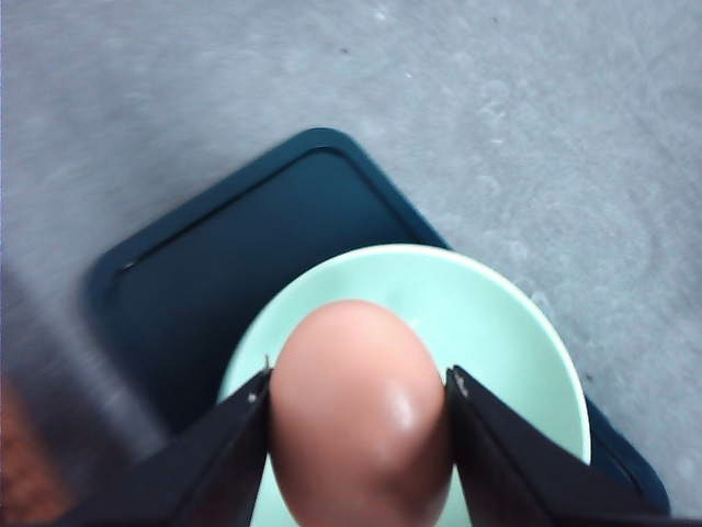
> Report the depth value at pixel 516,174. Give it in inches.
Maybe 11.9 inches.
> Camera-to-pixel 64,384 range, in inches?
About 9.3 inches.
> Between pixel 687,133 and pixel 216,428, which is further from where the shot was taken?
I'd go with pixel 687,133.
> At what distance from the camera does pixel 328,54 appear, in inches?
It's roughly 12.6 inches from the lens.
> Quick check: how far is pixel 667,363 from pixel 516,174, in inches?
That's roughly 5.3 inches.
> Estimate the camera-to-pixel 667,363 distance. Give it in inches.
Approximately 10.6 inches.
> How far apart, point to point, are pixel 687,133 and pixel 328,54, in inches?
~9.3 inches
